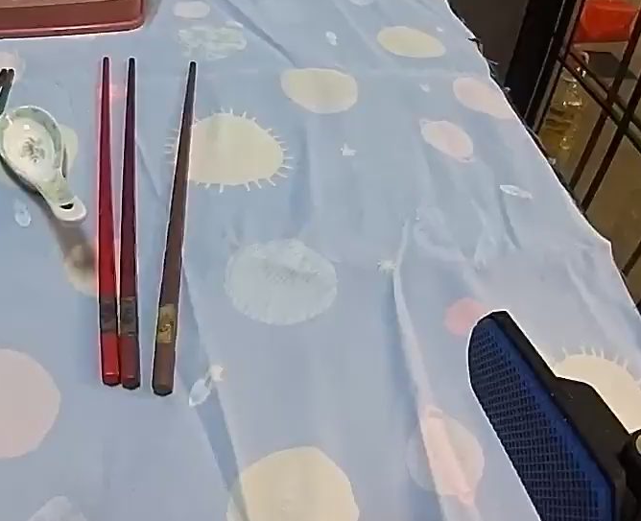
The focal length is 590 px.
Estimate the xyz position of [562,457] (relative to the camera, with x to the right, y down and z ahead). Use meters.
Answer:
(0.038, 0.031, 0.084)

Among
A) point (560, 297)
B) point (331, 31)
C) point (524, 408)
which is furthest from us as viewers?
point (331, 31)

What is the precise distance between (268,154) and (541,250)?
0.522 ft

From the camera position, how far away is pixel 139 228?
272 mm

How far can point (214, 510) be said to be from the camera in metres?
0.193

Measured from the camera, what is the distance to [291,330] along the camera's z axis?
0.816ft

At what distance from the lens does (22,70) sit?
34.3 centimetres

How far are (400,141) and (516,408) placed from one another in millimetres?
270

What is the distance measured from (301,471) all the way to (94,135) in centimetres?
21.5

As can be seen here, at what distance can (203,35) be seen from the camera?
40.2 centimetres

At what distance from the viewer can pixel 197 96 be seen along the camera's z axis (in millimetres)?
350

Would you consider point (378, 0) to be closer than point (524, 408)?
No

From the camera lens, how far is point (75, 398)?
0.688 feet

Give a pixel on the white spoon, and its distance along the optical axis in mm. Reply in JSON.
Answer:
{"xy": [35, 158], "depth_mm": 286}

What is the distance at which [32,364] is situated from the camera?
0.705 ft

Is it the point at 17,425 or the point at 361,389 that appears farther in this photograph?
the point at 361,389

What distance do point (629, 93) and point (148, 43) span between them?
3.194 feet

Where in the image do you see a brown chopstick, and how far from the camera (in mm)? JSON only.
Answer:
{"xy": [174, 225], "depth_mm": 276}

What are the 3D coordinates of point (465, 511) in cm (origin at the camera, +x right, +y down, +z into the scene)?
(5.6, 9.5, 20.5)
